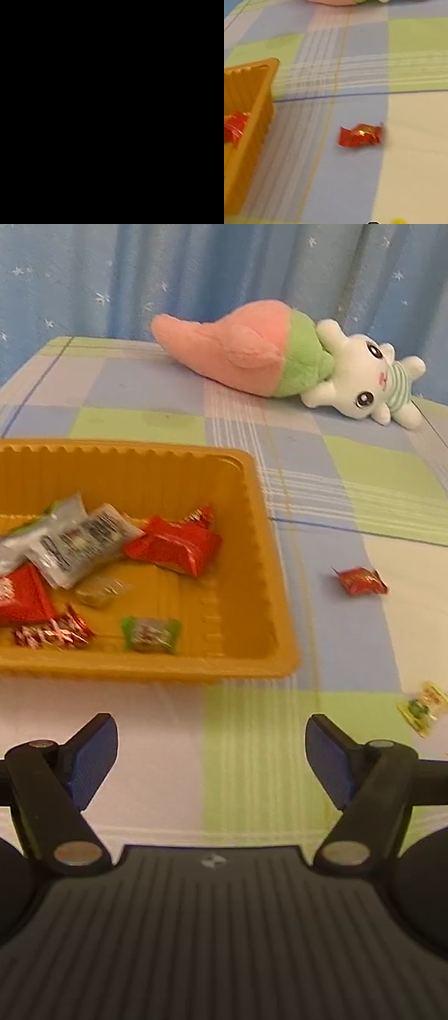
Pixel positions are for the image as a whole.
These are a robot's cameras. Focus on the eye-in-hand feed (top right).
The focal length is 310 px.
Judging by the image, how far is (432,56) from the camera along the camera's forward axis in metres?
0.41

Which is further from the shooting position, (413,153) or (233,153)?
(233,153)

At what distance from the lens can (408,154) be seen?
312 millimetres

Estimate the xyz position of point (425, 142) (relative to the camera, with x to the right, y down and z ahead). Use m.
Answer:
(0.093, 0.030, 0.316)

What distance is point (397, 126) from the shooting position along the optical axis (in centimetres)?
34.2

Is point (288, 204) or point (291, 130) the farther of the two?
point (291, 130)

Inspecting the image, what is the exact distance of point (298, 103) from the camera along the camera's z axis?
41.4 cm

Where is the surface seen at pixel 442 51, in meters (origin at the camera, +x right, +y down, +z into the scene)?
(0.148, -0.086, 0.415)

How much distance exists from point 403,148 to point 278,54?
29.4 cm

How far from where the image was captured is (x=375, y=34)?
1.591 feet

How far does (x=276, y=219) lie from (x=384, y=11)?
0.40 metres

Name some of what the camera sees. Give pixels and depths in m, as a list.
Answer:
- orange plastic tray [225, 73]: 0.403 m
- red candy [360, 135]: 0.322 m

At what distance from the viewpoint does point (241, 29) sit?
65.0cm

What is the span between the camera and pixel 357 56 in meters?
0.46

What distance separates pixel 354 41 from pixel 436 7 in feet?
0.54

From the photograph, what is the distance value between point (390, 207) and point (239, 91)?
0.839 ft

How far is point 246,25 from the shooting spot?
66.4 centimetres

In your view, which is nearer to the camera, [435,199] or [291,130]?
[435,199]
